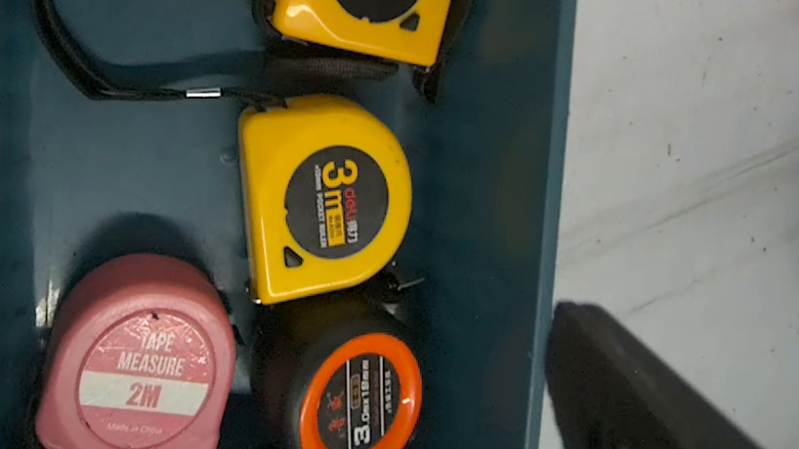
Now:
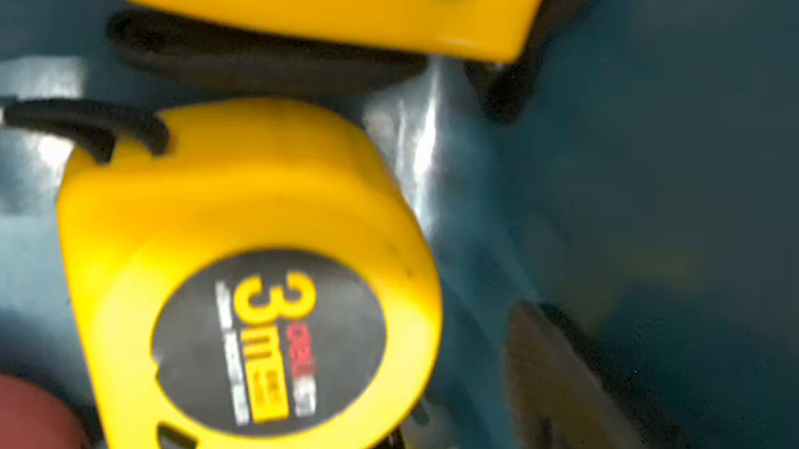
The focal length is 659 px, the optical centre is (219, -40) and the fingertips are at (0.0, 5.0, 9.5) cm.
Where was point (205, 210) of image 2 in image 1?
[310, 129]
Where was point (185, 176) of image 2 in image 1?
[300, 113]
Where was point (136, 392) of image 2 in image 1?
[275, 228]
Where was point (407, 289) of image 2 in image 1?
[397, 170]
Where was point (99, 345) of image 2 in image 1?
[258, 200]
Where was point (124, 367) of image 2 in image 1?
[271, 212]
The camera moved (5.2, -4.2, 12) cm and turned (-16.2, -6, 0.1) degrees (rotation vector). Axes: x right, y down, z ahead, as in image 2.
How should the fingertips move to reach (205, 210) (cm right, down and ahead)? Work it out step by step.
In image 1: (310, 129)
Lens distortion: small
Corrected for the turn = (310, 129) rotated by (16.2, 6, -0.1) degrees = (378, -60)
Parallax in y = -60 - 210 = -270 px
Pixels from centre = -60 - (-40) = -20 px
Depth = (focal length * move down - pixels from centre * move ahead) / parallax = (659 * (-4.2) - (-20) * 12) / (-270) = (-2767.8 - (-240)) / (-270) = -2527.8 / (-270) = 9.4 cm
Right of the camera ≈ -0.2 cm
Down from the camera ≈ 3.3 cm
From the fingertips = (right, down, depth) - fingertips = (-0.2, 3.3, 9.4) - (0.0, 5.0, 9.5) = (-0.2, -1.7, -0.1) cm
Is that point where the fingertips would close? maybe
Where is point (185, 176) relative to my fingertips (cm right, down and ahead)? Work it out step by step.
In image 1: (300, 113)
Lens distortion: small
Corrected for the turn = (300, 113) rotated by (16.2, 6, -0.1) degrees = (369, -75)
Parallax in y = -75 - 176 = -251 px
Pixels from centre = -75 - (-40) = -35 px
Depth = (focal length * move down - pixels from centre * move ahead) / parallax = (659 * (-4.2) - (-35) * 12) / (-251) = (-2767.8 - (-420)) / (-251) = -2347.8 / (-251) = 9.4 cm
Right of the camera ≈ -0.5 cm
Down from the camera ≈ 2.9 cm
From the fingertips = (right, down, depth) - fingertips = (-0.5, 2.9, 9.4) - (0.0, 5.0, 9.5) = (-0.5, -2.1, -0.1) cm
Is that point where the fingertips would close? no
